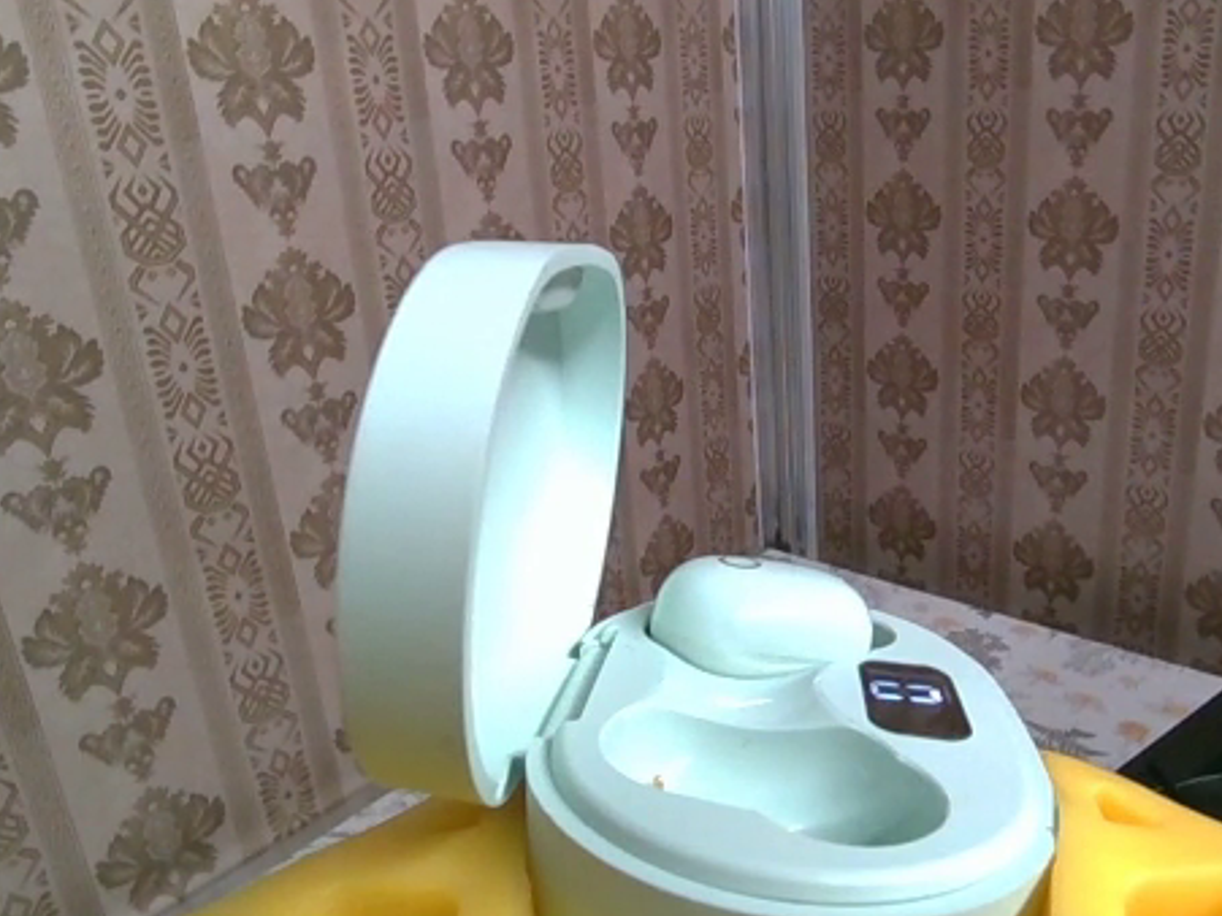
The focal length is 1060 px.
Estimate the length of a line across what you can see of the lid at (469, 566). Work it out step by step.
Physical size ≈ 3.6 cm
Endpoints: (439, 791), (513, 243)
Size in the image = √((513 - 439)² + (791 - 243)²) = 553 px
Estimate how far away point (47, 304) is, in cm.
49.4
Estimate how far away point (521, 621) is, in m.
0.088
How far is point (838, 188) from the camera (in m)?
0.875
